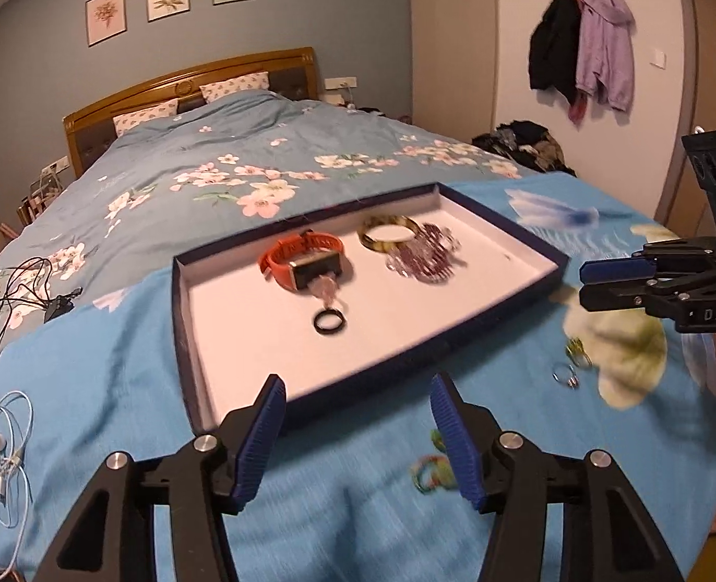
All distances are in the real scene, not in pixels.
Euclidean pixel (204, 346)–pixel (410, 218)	24.8cm.
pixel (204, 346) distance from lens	21.0cm.
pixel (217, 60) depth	157.5cm.
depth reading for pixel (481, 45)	150.7cm.
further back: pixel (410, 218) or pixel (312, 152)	Pixel (312, 152).
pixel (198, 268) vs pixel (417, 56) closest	Pixel (198, 268).
